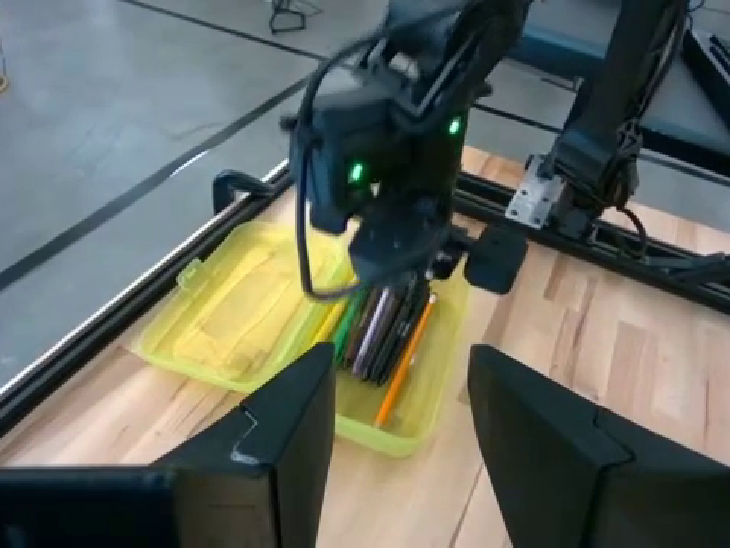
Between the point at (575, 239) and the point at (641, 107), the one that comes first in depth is the point at (641, 107).
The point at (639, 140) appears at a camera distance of 52.2cm.
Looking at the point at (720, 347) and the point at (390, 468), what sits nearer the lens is the point at (390, 468).
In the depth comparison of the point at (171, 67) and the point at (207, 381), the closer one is the point at (207, 381).
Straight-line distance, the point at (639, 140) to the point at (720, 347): 24.7cm.
